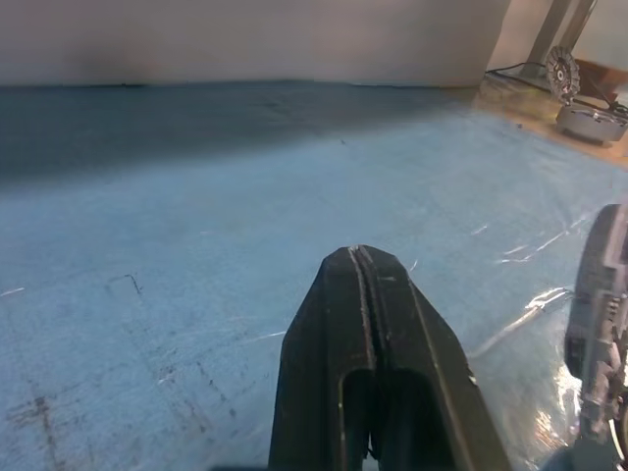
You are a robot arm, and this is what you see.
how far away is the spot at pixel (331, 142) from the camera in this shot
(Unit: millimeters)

The spot at pixel (331, 142) sits about 397 mm away.

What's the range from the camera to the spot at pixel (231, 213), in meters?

That's 0.264 m.

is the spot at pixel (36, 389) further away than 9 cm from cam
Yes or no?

yes

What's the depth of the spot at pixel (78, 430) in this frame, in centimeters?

That's 13.6 cm.

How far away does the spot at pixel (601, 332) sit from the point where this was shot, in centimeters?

Depth: 11.0 cm.

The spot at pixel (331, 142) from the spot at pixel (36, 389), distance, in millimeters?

My estimate is 320 mm.

